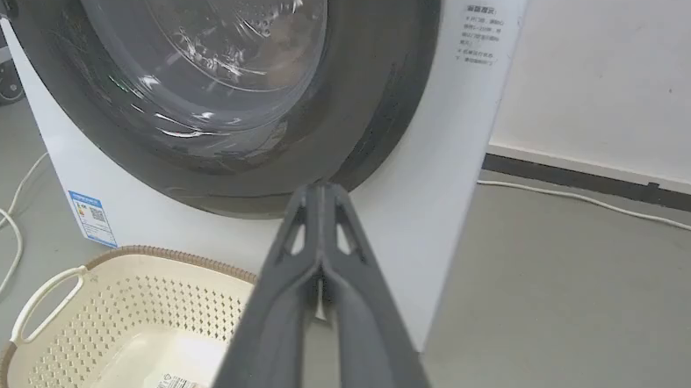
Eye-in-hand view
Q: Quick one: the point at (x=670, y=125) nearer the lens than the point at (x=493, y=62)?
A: no
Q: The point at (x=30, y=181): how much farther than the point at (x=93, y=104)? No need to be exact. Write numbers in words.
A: four hundred twenty-two millimetres
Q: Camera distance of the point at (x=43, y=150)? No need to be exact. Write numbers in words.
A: one thousand five millimetres
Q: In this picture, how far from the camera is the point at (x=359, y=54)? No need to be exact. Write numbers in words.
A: three hundred forty-two millimetres
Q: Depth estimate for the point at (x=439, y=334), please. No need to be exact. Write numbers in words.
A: six hundred eighty-six millimetres
